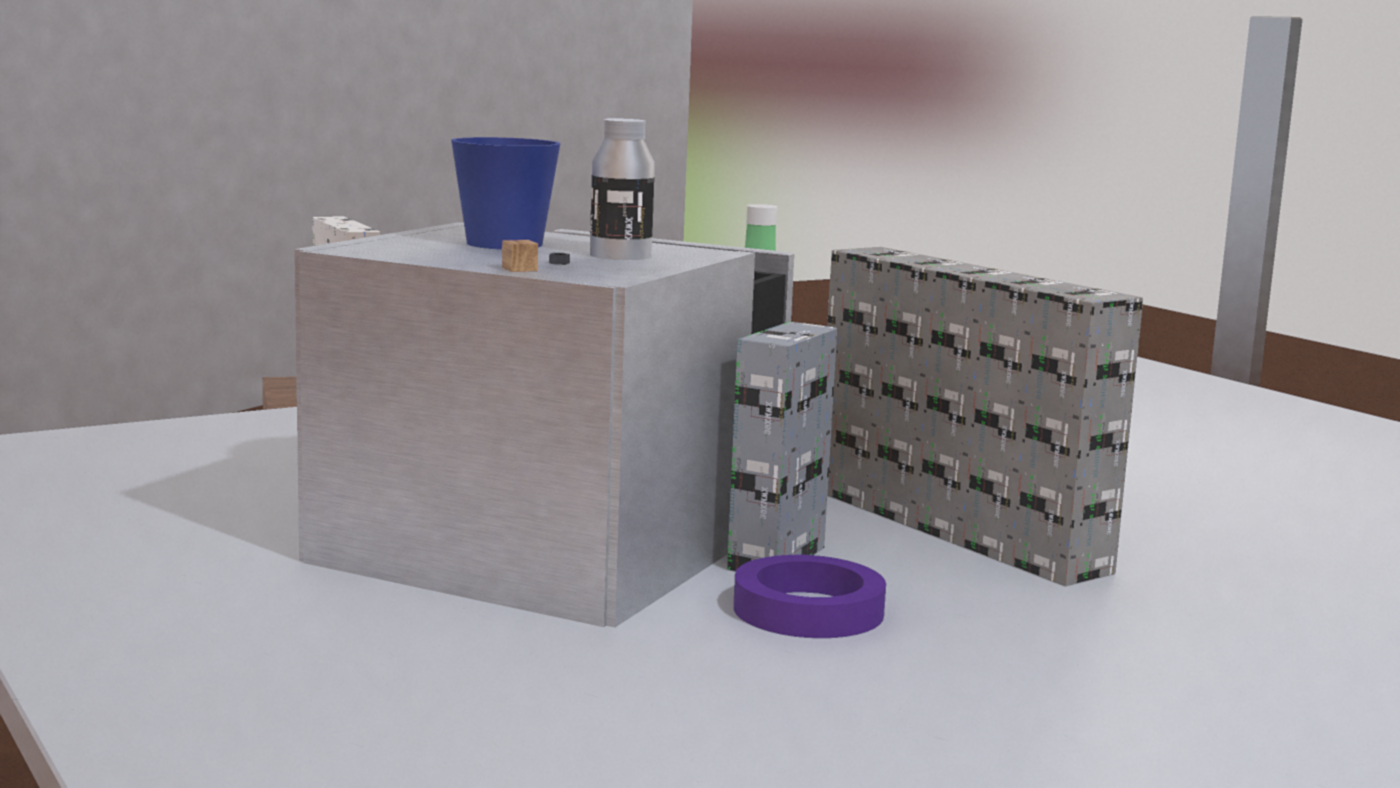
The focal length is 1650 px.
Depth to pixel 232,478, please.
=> 1.437 m
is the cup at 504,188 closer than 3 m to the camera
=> yep
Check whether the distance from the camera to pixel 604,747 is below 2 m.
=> yep
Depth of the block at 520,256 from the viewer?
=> 1.119 m
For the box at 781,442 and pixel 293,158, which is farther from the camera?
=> pixel 293,158
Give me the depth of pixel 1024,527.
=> 1.270 m
